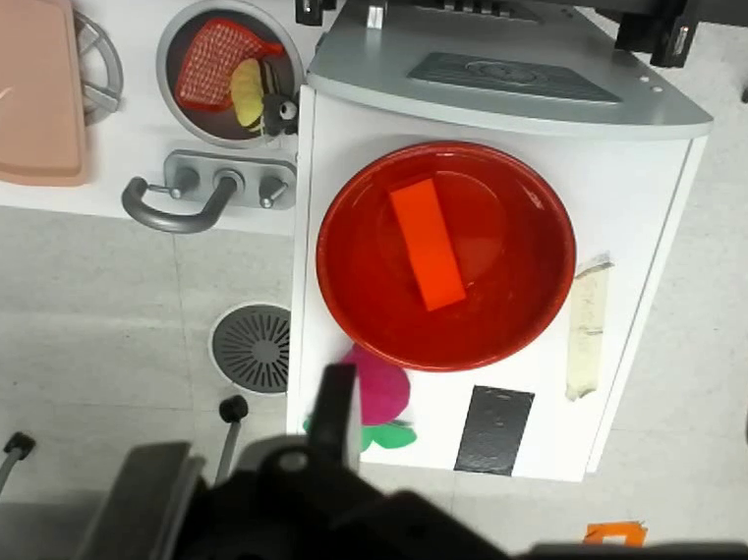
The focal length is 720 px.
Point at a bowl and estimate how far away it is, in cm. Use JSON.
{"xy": [513, 283], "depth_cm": 48.4}
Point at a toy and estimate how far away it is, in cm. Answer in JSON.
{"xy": [382, 392], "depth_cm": 50.8}
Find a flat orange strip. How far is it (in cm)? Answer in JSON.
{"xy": [429, 245], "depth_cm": 47.2}
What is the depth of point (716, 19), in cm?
54.2
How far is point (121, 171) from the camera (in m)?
0.858
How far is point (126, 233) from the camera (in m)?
1.395
